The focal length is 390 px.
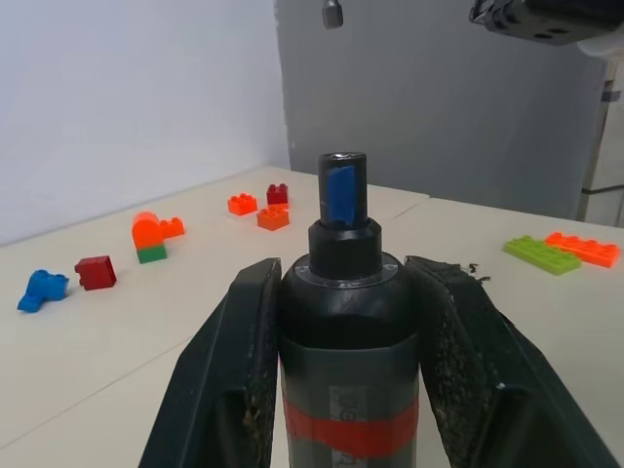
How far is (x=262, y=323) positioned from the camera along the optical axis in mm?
69

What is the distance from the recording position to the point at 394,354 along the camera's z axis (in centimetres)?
7.8

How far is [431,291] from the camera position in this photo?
78 millimetres

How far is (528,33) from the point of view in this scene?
15.8 centimetres

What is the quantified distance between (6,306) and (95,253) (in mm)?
118

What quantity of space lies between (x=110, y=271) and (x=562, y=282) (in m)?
0.443

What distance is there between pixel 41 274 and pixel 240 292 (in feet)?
1.298

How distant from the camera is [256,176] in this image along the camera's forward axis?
0.774m

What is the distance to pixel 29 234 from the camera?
557 mm

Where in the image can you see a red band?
(350, 429)

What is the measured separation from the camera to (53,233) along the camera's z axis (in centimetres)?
56.7

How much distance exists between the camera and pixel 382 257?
0.294 ft

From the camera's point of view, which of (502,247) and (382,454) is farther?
(502,247)

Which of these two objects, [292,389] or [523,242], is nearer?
[292,389]

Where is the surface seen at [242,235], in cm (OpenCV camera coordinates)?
(-9.2, 0.0, 50.5)

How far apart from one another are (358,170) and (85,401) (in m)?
0.276

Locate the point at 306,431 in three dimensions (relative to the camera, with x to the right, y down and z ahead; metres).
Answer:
(-0.001, 0.044, 0.086)

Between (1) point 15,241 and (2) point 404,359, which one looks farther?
(1) point 15,241
